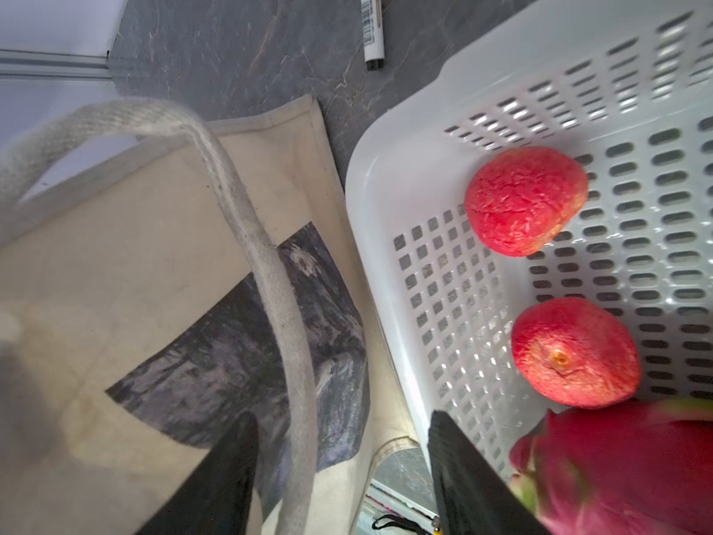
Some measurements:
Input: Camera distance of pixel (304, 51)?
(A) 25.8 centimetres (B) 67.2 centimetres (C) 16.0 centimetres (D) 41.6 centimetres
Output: (A)
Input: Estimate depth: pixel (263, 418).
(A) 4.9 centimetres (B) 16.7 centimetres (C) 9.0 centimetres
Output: (B)
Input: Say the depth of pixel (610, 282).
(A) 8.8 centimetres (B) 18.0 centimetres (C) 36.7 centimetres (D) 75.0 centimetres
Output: (B)
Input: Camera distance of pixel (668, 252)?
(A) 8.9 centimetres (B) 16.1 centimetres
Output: (B)
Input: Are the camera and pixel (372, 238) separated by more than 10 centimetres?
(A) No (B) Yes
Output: (B)
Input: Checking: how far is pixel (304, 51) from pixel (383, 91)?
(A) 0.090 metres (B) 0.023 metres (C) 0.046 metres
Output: (A)
